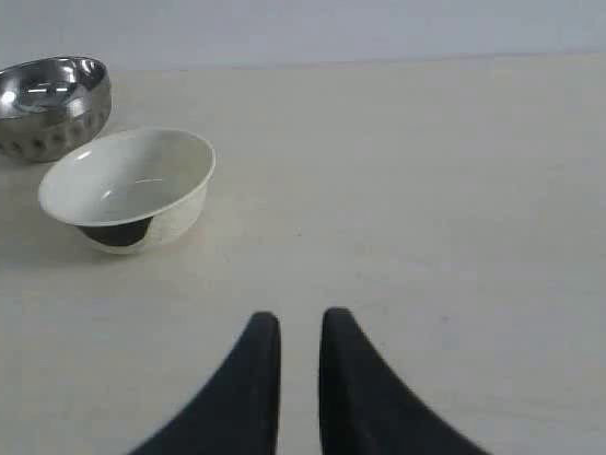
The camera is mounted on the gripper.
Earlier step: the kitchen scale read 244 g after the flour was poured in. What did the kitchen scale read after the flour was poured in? 244 g
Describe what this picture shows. A pale, mostly empty tabletop holds a white bowl and a metal bowl at the left, with dark gripper fingers reaching in from the bottom.
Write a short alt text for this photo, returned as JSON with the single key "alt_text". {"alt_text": "A white bowl and a shiny metal bowl on a pale tabletop, with two dark gripper fingers at the bottom edge."}
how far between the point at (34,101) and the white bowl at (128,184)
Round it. 17cm
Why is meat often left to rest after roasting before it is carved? Resting helps the meat hold on to its juices when it is cut.
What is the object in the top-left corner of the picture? It is a shiny silver metal bowl.
